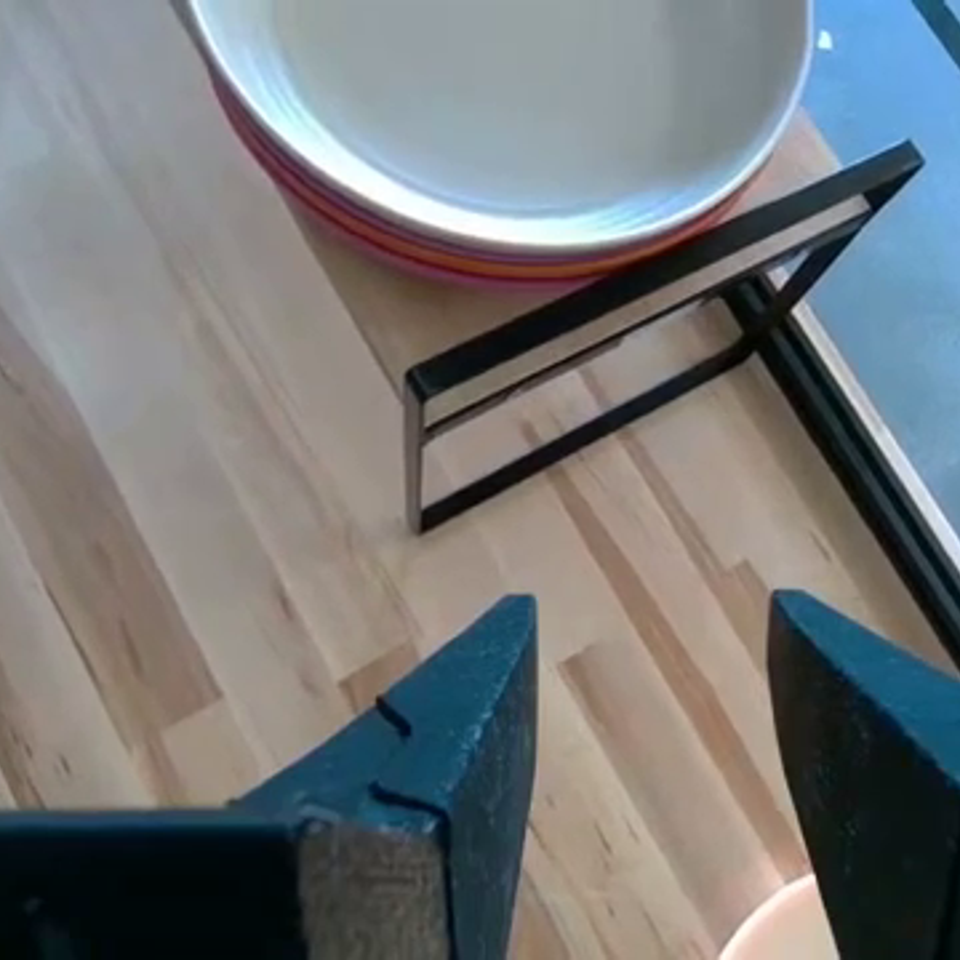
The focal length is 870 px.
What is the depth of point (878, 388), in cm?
152.4
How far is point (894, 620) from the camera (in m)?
0.458
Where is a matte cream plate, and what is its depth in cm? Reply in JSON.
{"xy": [540, 124], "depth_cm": 28.3}
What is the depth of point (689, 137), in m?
0.296
